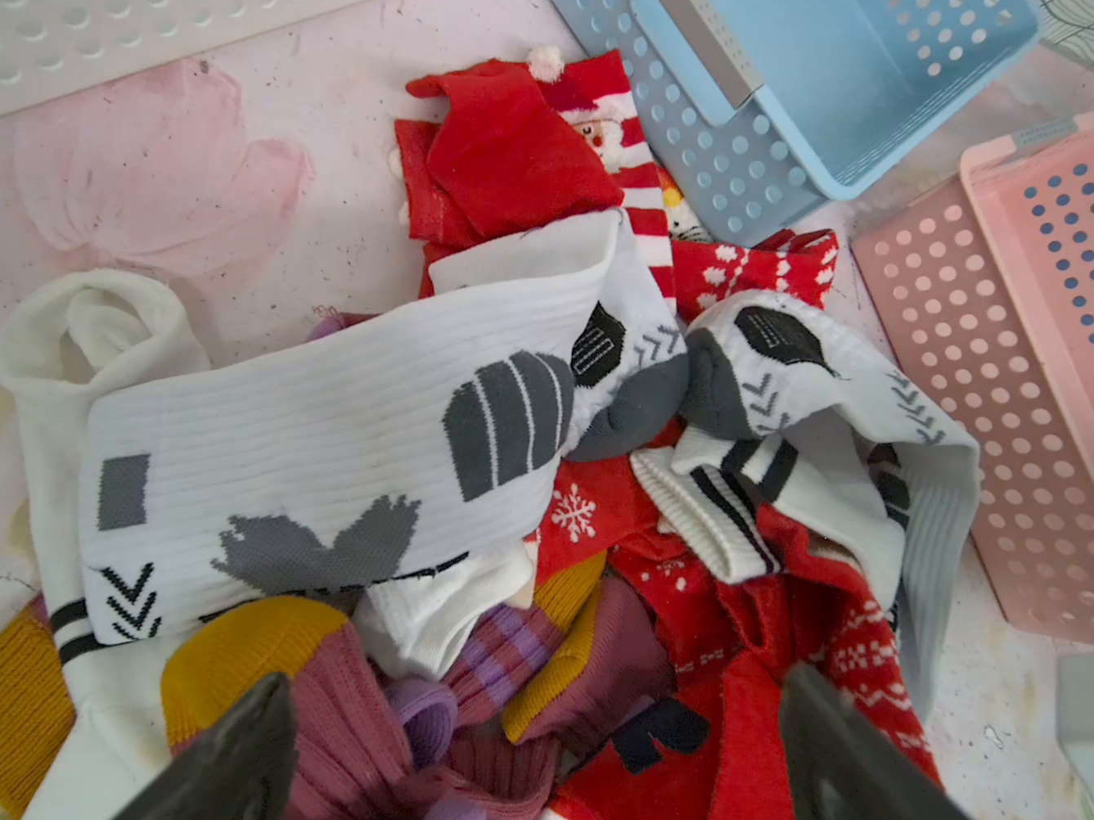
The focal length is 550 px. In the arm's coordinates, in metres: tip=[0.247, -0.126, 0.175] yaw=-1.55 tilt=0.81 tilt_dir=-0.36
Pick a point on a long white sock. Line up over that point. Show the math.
Long white sock: at (317, 439)
Spot straight below the gripper: (425, 625)
Gap right in the picture ≈ -0.041 m
Gap up in the picture ≈ 0.058 m
Picture right, in the arm's axes = (cos(yaw), sin(yaw)) = (cos(-1.55), sin(-1.55)) = (0.021, -1.000)
Picture up, in the arm's axes = (-sin(yaw), cos(yaw)) = (1.000, 0.021)
Move = gap right * picture right + gap up * picture up = -0.041 * (0.021, -1.000) + 0.058 * (1.000, 0.021) = (0.057, 0.042) m
Target = tip + move = (0.247, -0.126) + (0.057, 0.042) = (0.304, -0.084) m
Length of the move = sqrt(0.057^2 + 0.042^2) = 0.071 m
Lined up before moving (within 0.02 m)? 0.071 >= 0.02, so no
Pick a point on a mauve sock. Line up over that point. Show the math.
Mauve sock: at (349, 729)
Spot straight below the gripper: (425, 625)
Gap right in the picture ≈ -0.025 m
Gap up in the picture ≈ -0.021 m
Picture right, in the arm's axes = (cos(yaw), sin(yaw)) = (cos(-1.55), sin(-1.55)) = (0.021, -1.000)
Picture up, in the arm's axes = (-sin(yaw), cos(yaw)) = (1.000, 0.021)
Move = gap right * picture right + gap up * picture up = -0.025 * (0.021, -1.000) + (-0.021) * (1.000, 0.021) = (-0.022, 0.025) m
Target = tip + move = (0.247, -0.126) + (-0.022, 0.025) = (0.225, -0.101) m
Length of the move = sqrt((-0.022)^2 + 0.025^2) = 0.033 m
Lined up before moving (within 0.02 m)? 0.033 >= 0.02, so no
